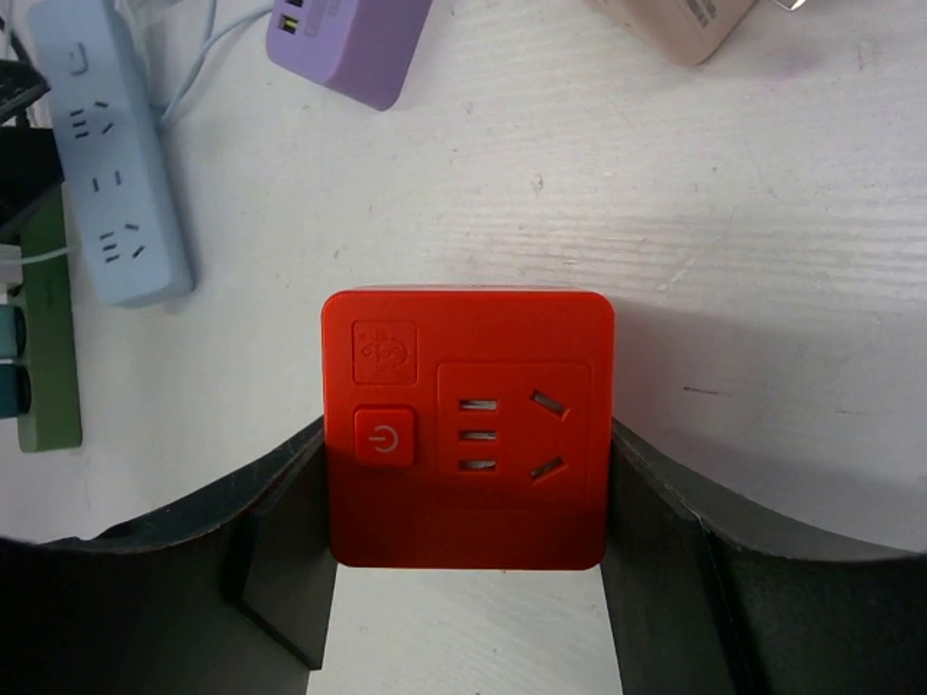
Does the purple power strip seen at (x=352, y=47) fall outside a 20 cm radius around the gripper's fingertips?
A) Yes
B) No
B
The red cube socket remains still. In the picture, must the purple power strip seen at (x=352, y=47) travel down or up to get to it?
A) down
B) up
A
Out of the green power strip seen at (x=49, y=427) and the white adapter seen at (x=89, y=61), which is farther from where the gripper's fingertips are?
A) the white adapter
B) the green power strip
B
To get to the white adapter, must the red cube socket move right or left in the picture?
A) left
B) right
A
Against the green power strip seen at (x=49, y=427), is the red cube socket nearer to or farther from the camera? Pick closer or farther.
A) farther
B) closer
B
